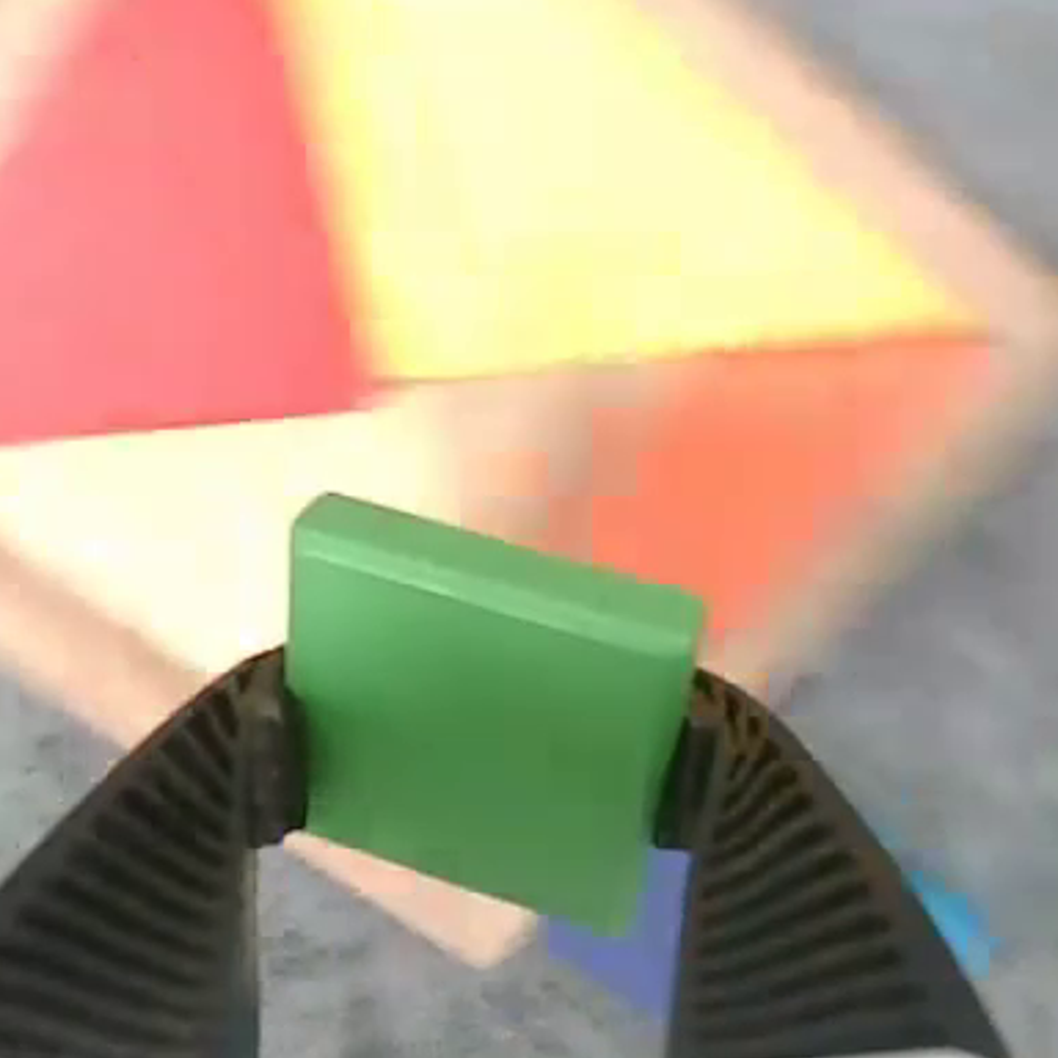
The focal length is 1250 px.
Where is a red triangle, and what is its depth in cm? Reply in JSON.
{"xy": [764, 461], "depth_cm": 15.6}
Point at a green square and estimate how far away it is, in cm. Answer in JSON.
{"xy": [489, 687], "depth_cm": 10.8}
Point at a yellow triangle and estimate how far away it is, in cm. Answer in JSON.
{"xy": [555, 194], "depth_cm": 14.5}
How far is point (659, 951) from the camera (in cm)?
18.8
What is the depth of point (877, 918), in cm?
9.0
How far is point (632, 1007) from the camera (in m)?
0.193
